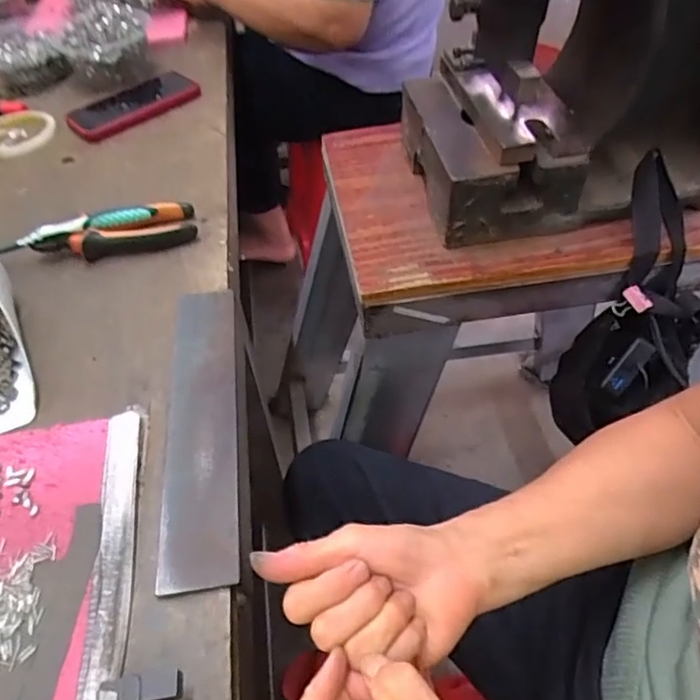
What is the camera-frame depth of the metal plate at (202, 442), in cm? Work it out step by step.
Edge pixels: (198, 292), (196, 592)
Real size parallel to the image plane ≈ 22.0 cm
Apparent size = √((198 - 196)² + (592 - 292)²) = 300 px
Focal length ≈ 560 px
Distance from the camera = focal length × real size / apparent size = 560 × 22.0 / 300 = 41.1 cm
